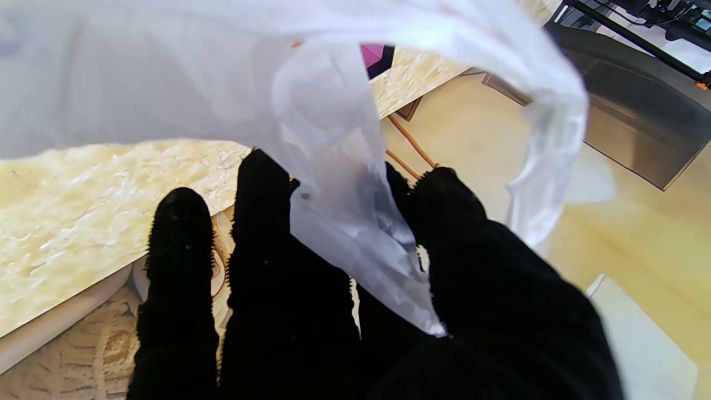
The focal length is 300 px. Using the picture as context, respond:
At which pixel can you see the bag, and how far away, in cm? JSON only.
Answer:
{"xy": [344, 234], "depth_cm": 9.9}

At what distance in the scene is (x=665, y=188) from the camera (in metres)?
0.520

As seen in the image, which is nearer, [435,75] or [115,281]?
[115,281]

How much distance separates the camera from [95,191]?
30.0cm

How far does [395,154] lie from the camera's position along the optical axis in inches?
23.83

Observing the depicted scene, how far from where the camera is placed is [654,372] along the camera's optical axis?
404 millimetres

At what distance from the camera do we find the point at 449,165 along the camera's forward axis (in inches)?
22.84

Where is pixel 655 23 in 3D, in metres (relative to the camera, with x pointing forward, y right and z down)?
(1.006, 1.069, -0.595)

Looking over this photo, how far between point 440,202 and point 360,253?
3.1 centimetres

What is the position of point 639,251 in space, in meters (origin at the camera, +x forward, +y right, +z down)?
(0.479, 0.477, 0.086)

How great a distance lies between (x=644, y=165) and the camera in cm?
54.6

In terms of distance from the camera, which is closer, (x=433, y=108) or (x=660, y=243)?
(x=660, y=243)

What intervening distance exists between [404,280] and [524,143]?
61.4 cm

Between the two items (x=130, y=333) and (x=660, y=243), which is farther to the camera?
(x=660, y=243)

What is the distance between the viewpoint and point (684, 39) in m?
0.989

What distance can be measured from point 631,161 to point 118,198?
2.660 feet

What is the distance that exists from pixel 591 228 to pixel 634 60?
535 mm

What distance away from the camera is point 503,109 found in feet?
2.115
